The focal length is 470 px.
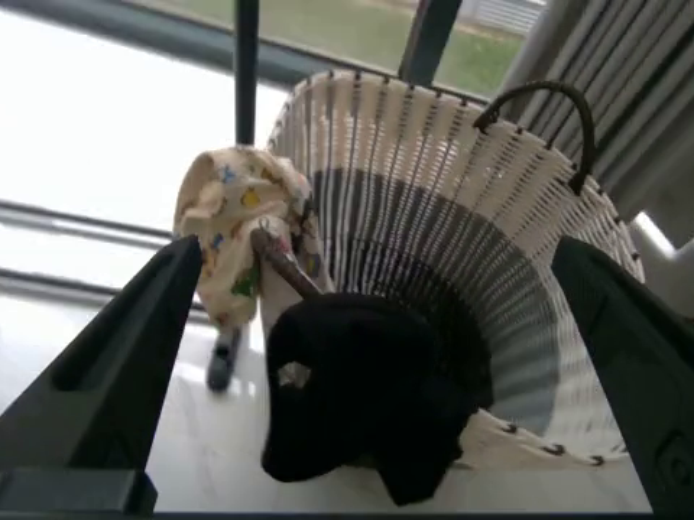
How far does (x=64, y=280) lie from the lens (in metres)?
0.849

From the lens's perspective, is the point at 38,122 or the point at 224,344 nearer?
the point at 224,344

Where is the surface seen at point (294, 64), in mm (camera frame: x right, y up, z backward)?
(-141, 529, -1262)

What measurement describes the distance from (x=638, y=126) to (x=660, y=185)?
17.9cm

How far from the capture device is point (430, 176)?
26.38 inches

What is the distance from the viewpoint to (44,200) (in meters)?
0.943

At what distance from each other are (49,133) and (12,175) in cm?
14.0

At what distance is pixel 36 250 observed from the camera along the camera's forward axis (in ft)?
2.877

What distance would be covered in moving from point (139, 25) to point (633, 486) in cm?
153.0

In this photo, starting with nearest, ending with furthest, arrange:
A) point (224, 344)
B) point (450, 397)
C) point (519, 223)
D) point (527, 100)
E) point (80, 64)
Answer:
1. point (450, 397)
2. point (519, 223)
3. point (224, 344)
4. point (527, 100)
5. point (80, 64)

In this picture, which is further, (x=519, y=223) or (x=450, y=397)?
(x=519, y=223)

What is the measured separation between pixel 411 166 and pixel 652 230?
860 millimetres

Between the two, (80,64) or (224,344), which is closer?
(224,344)

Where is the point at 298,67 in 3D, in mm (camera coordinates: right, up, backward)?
(-130, 521, -1264)

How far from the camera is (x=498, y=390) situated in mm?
697

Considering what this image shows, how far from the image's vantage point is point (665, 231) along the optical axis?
115.1 centimetres

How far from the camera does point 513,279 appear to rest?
67.3cm

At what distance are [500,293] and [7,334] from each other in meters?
0.810

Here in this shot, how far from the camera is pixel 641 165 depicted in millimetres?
976

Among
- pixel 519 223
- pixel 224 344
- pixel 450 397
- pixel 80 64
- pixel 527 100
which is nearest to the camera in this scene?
pixel 450 397

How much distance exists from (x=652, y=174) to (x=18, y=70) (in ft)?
4.888

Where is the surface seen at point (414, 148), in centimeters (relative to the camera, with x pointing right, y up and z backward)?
(9.3, 15.5, -65.0)

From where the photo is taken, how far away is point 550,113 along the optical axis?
3.118 ft
